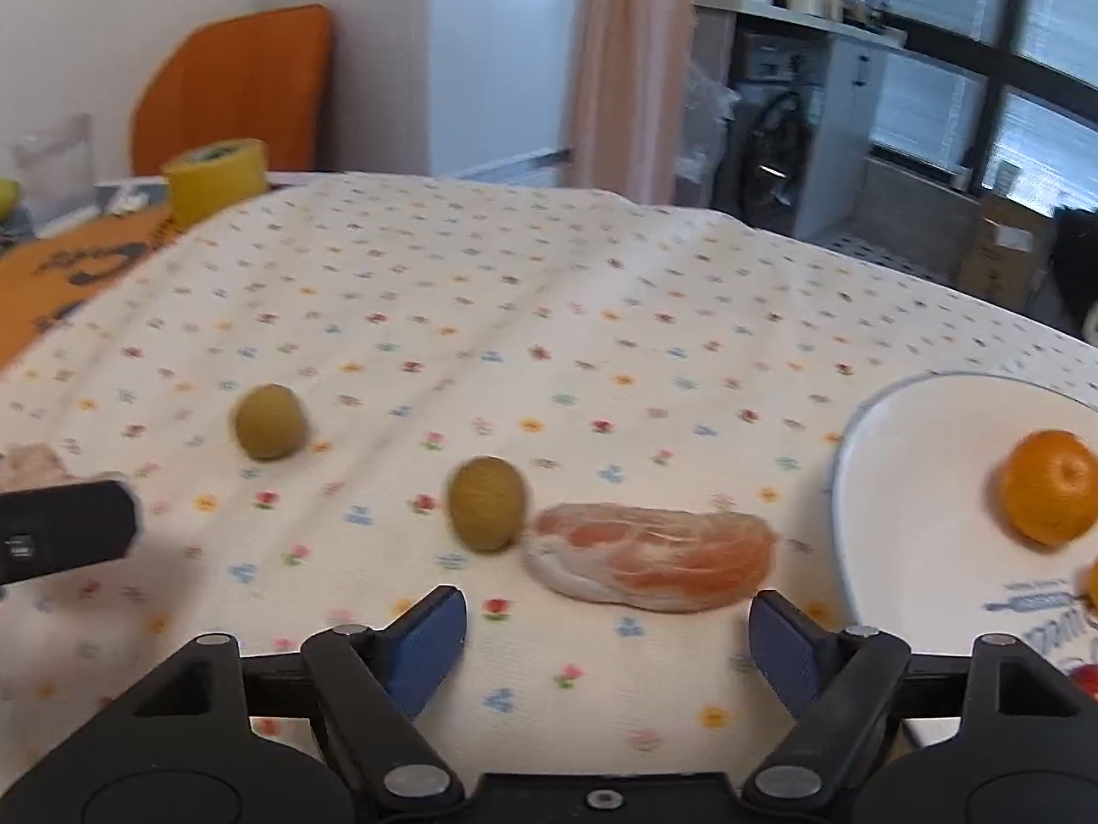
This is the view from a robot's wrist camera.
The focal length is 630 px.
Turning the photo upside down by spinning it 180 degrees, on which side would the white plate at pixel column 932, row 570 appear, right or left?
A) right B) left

B)

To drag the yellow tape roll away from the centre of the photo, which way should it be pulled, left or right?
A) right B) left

B)

